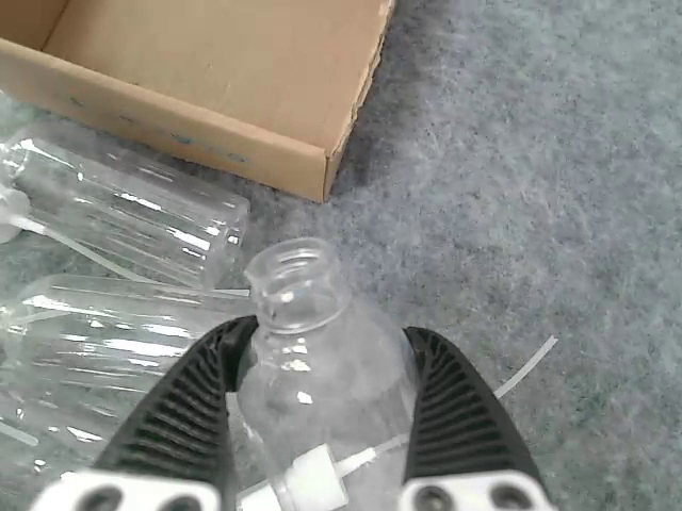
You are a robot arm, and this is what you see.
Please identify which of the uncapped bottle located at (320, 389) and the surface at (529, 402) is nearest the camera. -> The uncapped bottle located at (320, 389) is the nearer one.
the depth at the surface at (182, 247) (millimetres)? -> That's 215 millimetres.
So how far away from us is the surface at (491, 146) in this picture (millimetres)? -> I'd say 229 millimetres.
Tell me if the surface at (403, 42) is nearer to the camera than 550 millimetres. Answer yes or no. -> yes
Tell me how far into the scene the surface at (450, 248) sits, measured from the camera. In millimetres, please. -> Looks like 219 millimetres.
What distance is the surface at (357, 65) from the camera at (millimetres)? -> Estimated at 235 millimetres.
